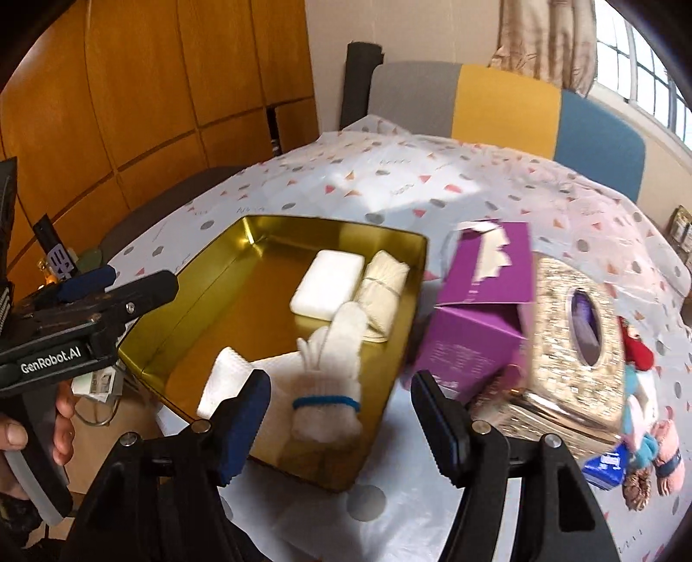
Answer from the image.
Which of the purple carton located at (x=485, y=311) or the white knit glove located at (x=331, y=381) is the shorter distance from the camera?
purple carton
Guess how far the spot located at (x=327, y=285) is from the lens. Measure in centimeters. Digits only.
29.3
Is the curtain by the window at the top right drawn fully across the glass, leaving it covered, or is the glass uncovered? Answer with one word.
Uncovered
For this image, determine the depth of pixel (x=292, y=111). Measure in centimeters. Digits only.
116.0
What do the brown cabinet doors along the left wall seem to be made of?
Wood
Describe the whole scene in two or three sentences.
A table covered with a patterned sheet holds a gold tray with white and cream items in it, including a glove with a blue band. To the right are a purple carton, a shiny patterned box with an oval opening, and a pile of small colourful items. Black gripper parts show at the edges, a hand holds a device on the left, and a grey, yellow and blue padded panel stands at the back.
